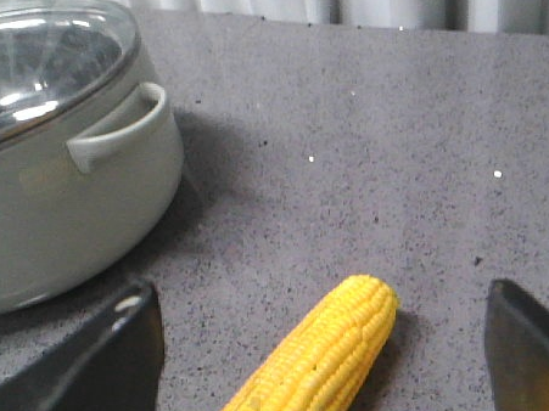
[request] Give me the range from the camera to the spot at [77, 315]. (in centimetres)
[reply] 42.0 centimeters.
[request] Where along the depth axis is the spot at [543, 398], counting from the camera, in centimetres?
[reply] 9.0 centimeters.
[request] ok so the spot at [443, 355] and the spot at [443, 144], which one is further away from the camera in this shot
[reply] The spot at [443, 144].
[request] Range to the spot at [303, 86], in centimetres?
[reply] 59.5 centimeters.
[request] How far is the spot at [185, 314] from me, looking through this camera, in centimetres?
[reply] 40.3 centimeters.
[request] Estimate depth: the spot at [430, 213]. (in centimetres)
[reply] 43.0 centimeters.
